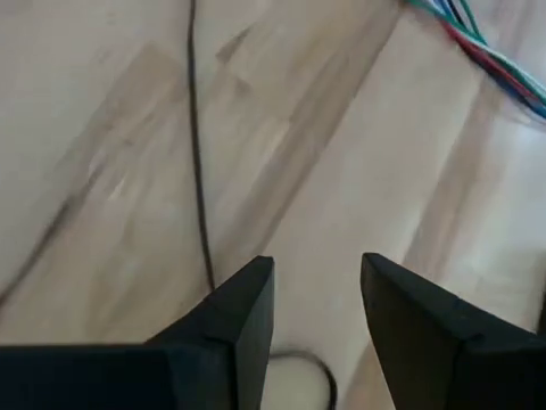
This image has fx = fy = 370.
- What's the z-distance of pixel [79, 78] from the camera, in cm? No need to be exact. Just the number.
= 13
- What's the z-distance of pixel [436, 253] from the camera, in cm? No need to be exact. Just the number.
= 20
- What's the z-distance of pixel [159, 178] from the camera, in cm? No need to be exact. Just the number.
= 14
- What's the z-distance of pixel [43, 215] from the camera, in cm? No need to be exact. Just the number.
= 13
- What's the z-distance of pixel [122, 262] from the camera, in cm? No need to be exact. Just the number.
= 13
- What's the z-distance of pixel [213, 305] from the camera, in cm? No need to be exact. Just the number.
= 7
